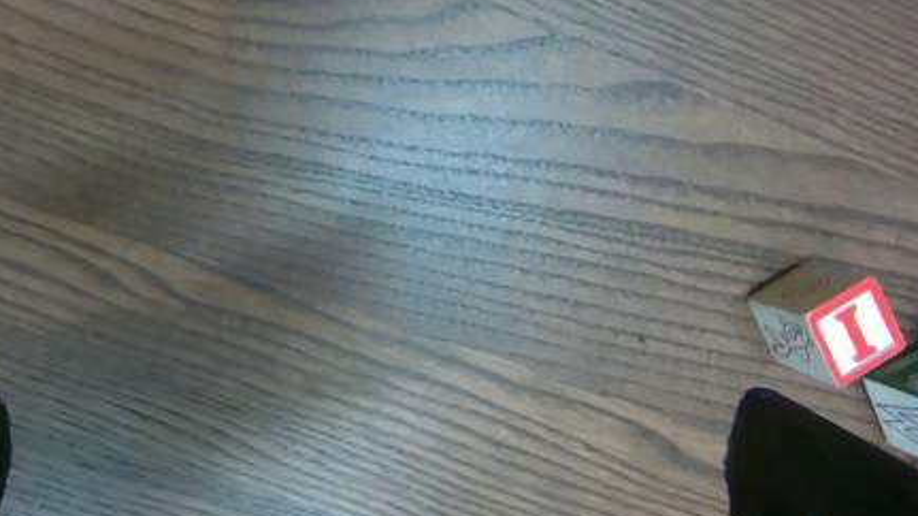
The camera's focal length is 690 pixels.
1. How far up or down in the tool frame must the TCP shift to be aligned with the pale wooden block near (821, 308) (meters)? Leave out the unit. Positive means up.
-0.07
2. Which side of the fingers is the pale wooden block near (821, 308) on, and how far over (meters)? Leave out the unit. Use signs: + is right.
0.16
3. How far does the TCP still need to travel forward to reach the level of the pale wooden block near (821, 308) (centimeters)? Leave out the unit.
12
